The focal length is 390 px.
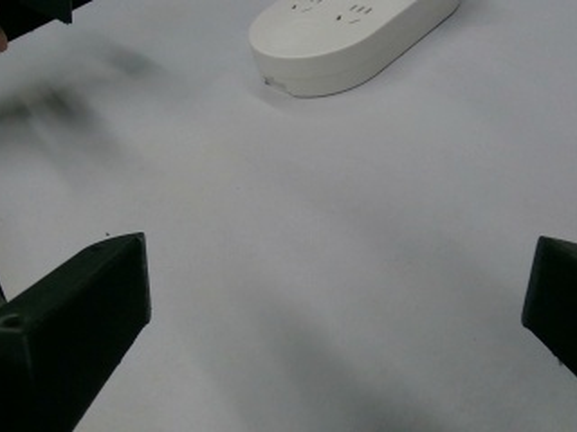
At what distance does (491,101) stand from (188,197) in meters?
0.18

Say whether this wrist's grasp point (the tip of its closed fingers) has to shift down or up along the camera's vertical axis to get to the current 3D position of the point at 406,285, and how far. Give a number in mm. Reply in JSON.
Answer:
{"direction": "down", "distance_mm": 23}

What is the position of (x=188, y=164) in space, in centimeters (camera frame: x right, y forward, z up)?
(-6.4, 25.1, 3.3)

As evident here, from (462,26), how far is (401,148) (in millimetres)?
122

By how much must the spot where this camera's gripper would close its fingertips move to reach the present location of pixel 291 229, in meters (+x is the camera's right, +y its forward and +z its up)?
(-0.009, 0.087, 0.000)

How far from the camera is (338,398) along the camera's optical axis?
14.6 centimetres

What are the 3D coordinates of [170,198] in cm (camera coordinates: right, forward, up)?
(-7.1, 23.6, 1.0)

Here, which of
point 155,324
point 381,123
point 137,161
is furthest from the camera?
point 137,161

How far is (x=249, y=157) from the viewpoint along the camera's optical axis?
240mm

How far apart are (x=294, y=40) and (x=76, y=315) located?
0.23m

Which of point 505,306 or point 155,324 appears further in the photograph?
point 155,324

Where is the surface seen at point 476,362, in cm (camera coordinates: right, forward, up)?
(6.8, 14.0, -5.3)

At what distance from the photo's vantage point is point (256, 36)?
26.3 cm

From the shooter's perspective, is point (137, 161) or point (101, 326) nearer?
point (101, 326)

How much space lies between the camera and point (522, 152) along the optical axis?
0.19 meters

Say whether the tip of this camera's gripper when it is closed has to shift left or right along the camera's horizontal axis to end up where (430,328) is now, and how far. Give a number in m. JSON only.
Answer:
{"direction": "right", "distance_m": 0.045}

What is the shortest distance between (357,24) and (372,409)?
0.21 m

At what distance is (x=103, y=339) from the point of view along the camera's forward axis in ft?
0.25

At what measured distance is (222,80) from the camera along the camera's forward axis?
0.30 metres

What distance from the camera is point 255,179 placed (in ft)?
0.75

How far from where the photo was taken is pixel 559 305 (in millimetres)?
74

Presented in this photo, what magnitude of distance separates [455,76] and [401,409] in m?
0.19

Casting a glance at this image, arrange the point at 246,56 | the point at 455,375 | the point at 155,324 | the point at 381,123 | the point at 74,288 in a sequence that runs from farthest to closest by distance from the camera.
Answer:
the point at 246,56
the point at 381,123
the point at 155,324
the point at 455,375
the point at 74,288

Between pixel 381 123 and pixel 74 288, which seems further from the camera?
pixel 381 123

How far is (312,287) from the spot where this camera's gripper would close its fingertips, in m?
0.07

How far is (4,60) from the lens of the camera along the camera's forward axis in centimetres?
45.2

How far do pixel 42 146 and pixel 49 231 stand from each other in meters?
0.10
